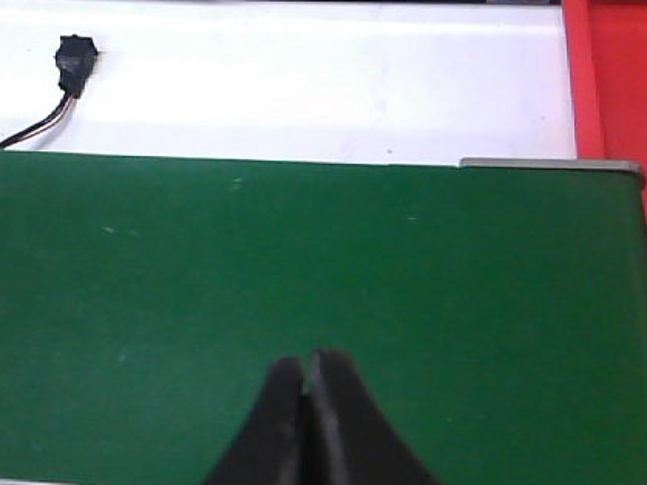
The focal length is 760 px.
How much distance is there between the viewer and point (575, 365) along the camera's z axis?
11.45 inches

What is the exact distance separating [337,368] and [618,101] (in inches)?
14.52

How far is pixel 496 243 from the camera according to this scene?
317 millimetres

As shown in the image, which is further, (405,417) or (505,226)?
(505,226)

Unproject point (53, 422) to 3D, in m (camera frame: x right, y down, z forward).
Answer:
(-0.103, 0.068, 0.292)

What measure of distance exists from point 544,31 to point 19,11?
34.0 cm

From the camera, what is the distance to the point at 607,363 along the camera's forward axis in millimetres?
290

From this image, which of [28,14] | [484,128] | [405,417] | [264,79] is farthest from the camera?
[28,14]

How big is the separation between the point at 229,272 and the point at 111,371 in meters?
0.061

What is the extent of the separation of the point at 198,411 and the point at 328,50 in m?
0.259

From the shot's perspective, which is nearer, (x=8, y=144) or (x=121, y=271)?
(x=121, y=271)

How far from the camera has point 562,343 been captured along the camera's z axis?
29.5 centimetres

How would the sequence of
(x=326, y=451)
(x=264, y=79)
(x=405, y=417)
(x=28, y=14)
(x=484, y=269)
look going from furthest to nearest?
(x=28, y=14), (x=264, y=79), (x=484, y=269), (x=405, y=417), (x=326, y=451)

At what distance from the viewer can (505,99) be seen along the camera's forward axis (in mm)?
439

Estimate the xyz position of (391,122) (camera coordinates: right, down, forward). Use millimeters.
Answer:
(39, -69, 437)

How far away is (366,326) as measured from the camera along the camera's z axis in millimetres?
303

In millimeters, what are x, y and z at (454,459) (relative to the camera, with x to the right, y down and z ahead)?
(47, 77, 278)

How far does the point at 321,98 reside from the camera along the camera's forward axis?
449mm

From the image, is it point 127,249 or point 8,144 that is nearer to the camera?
point 127,249

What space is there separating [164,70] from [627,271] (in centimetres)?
29.6

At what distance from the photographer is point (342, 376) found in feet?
0.352

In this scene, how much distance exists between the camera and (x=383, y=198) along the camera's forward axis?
1.083ft

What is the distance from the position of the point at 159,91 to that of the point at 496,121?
7.92 inches
